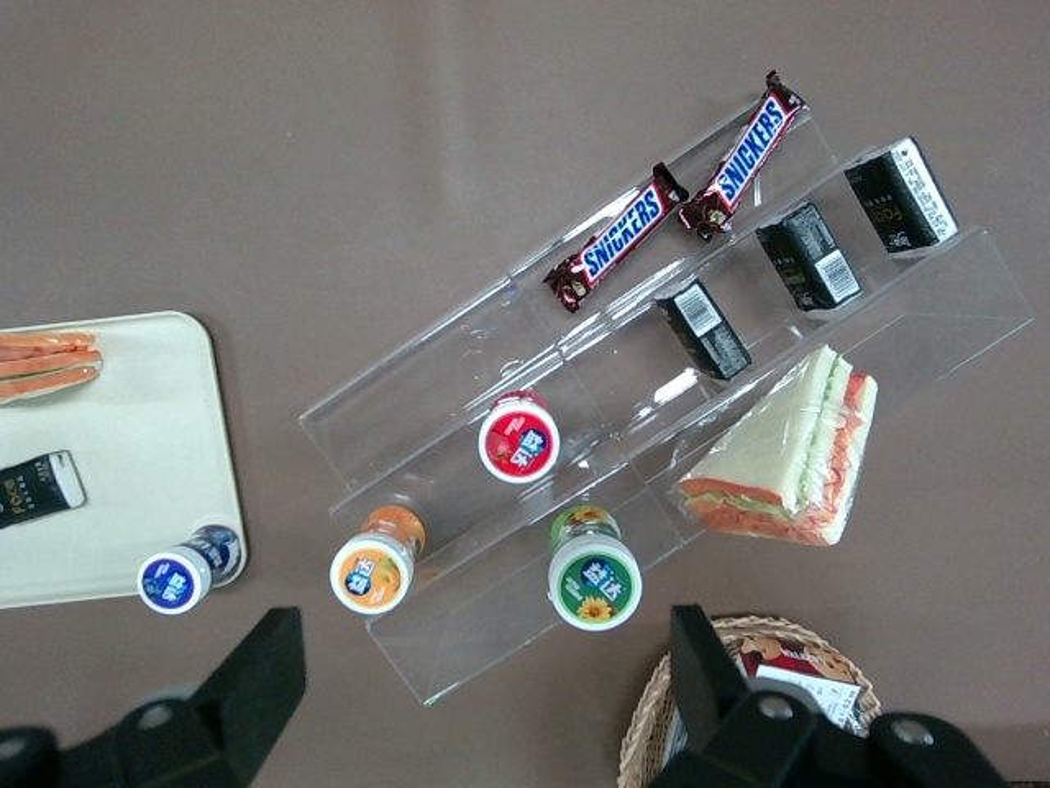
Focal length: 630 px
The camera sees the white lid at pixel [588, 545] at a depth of 37 centimeters.
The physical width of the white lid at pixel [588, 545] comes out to 6 centimeters.
